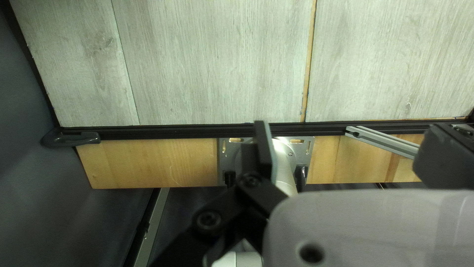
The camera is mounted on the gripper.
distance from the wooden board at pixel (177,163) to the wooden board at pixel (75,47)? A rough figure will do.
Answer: approx 276 mm
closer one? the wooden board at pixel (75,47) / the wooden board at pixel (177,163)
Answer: The wooden board at pixel (75,47), I think.
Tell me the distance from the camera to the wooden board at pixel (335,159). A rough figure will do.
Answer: Approximately 545 mm.
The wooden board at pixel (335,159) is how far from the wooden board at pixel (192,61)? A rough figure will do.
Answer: Roughly 341 mm.
